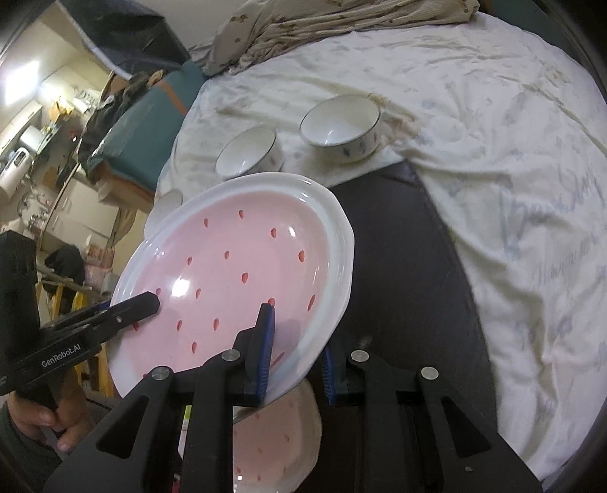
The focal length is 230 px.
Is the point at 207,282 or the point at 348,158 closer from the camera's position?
the point at 207,282

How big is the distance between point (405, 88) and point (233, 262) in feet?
1.221

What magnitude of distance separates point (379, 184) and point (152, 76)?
0.925m

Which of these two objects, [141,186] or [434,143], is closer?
[434,143]

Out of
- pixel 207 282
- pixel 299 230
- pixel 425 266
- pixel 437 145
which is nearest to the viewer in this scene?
pixel 299 230

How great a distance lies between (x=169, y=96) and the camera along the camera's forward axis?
625 millimetres

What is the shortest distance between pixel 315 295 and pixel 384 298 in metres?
0.115

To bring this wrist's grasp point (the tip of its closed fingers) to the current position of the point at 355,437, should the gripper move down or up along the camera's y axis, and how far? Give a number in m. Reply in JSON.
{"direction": "down", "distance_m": 0.134}

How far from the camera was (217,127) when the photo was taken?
0.507m

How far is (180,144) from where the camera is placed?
56.0cm

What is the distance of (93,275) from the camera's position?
1518 mm

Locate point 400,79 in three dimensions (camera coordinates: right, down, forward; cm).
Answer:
(18.6, -30.2, 29.4)

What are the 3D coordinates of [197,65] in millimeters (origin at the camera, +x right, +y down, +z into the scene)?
(-499, -970, 838)

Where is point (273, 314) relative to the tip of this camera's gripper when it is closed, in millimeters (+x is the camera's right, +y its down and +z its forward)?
(-11, -6, -18)

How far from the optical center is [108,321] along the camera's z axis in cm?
12.9

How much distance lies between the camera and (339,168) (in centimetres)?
29.5

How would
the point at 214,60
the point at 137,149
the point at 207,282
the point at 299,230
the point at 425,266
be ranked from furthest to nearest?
1. the point at 214,60
2. the point at 137,149
3. the point at 425,266
4. the point at 207,282
5. the point at 299,230

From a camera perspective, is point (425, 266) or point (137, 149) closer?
point (425, 266)

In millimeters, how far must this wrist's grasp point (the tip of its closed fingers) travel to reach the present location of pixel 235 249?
75

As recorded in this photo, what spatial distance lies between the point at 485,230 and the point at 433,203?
67 mm

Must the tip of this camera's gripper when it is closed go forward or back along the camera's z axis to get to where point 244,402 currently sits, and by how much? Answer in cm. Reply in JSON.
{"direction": "back", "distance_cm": 6.4}

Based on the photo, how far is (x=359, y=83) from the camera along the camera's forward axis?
32.7 centimetres

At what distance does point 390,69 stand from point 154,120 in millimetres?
666

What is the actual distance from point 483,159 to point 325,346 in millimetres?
268

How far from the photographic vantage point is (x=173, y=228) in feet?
0.635

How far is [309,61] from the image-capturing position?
0.489 m

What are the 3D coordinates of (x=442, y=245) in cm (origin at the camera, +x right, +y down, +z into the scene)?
(14.6, -0.7, 19.7)
